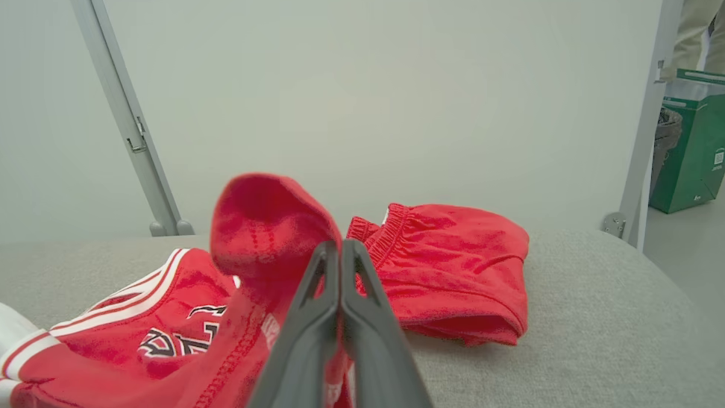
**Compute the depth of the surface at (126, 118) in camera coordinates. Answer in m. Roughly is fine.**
0.75 m

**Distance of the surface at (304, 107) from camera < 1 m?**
yep

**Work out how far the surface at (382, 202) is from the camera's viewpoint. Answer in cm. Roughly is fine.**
76 cm

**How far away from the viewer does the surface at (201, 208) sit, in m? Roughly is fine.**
0.83 m

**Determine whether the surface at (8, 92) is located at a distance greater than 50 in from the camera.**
nope

